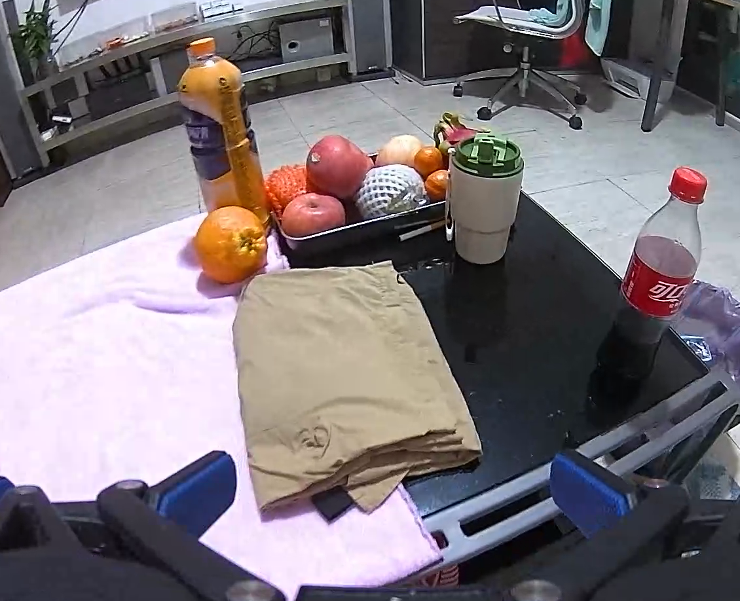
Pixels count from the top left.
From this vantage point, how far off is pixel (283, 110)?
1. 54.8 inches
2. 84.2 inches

2.

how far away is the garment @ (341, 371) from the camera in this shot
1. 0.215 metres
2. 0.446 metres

2.

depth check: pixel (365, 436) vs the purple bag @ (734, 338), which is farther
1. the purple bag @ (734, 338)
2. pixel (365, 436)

1.

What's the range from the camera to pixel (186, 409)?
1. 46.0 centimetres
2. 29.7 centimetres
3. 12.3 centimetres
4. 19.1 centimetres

1.

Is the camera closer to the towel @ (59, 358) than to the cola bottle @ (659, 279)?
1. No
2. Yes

1.

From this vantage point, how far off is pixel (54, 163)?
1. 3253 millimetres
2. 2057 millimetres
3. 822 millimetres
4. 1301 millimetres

2.

